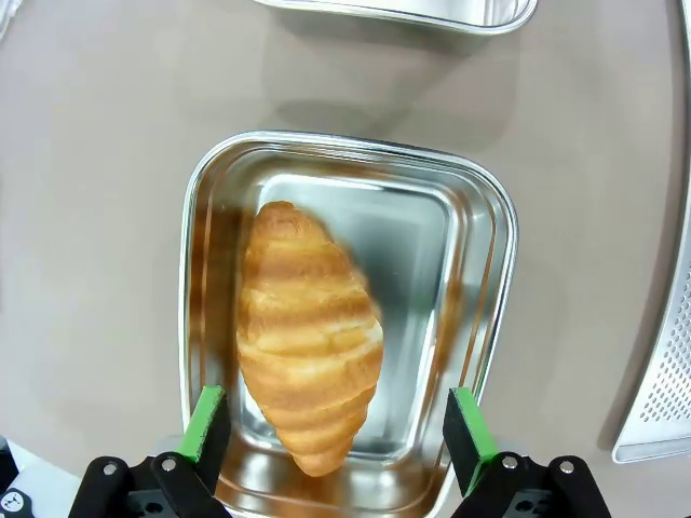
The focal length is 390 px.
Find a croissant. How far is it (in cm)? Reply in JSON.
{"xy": [308, 345], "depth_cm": 16.2}
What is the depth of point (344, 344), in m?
0.167
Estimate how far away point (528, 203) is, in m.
0.184
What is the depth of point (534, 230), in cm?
18.7
